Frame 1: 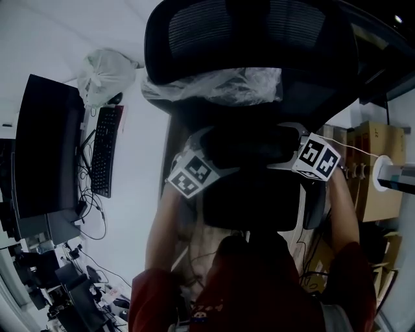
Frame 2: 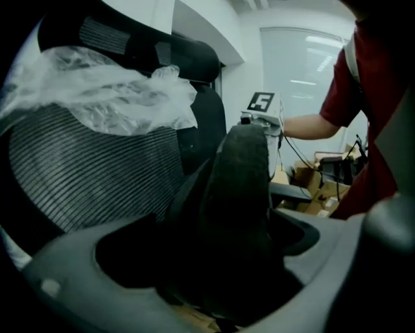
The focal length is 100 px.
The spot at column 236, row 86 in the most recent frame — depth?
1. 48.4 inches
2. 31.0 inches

1

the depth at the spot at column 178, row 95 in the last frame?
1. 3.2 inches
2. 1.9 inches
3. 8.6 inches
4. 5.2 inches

4

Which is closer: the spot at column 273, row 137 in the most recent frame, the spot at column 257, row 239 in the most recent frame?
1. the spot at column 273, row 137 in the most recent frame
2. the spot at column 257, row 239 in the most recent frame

2

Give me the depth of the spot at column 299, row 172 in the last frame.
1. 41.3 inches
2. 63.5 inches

1

